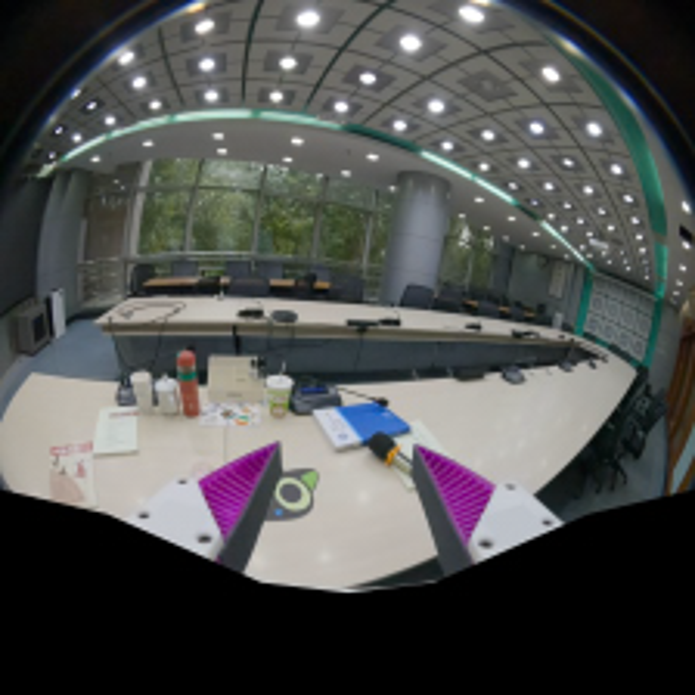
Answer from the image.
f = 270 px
Q1. Measure the straight-line distance from the red-topped bottle at pixel <187, 383> to the blue book at pixel <370, 423>.
A1. 2.1 feet

Q2. Looking at this photo, what's the depth of the long desk at pixel <342, 324>?
A2. 7.1 feet

Q3. Now find how far the cup at pixel <277, 395> is from the pale table at pixel <342, 535>.
A3. 1.6 feet

Q4. The red-topped bottle at pixel <187, 383> — depth?
A4. 2.5 feet

Q5. The long desk at pixel <342, 324> to the surface at <203, 190>, how far?
A5. 14.4 feet

Q6. Measure how far the surface at <497, 144> and the surface at <544, 358> are from each other.
A6. 13.1 feet

Q7. How far is the surface at <392, 197> from me, looking through this camera?
A7. 18.7 feet

Q8. How far off is the pale table at pixel <342, 535> from whoever took this picture?
A8. 1.6 feet

